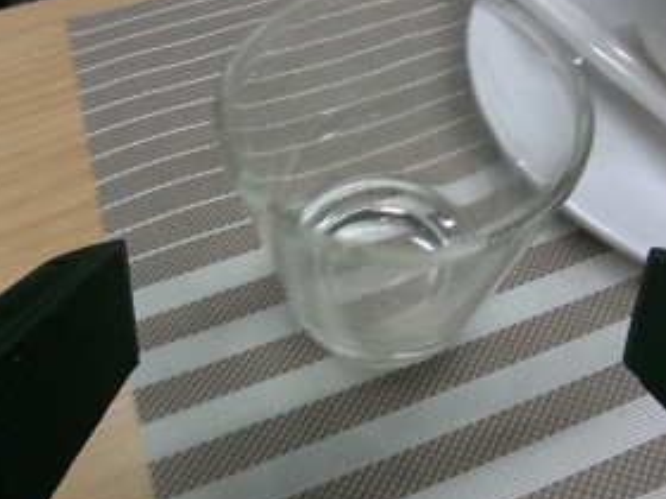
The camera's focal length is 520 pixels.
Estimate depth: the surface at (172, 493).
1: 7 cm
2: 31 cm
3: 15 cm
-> 3: 15 cm
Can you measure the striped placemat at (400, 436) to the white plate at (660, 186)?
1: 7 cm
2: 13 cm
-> 2: 13 cm
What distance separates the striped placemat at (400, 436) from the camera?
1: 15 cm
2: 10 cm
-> 1: 15 cm
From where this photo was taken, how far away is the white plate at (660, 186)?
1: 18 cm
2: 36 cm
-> 1: 18 cm
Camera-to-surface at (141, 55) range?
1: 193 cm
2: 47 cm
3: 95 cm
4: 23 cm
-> 4: 23 cm
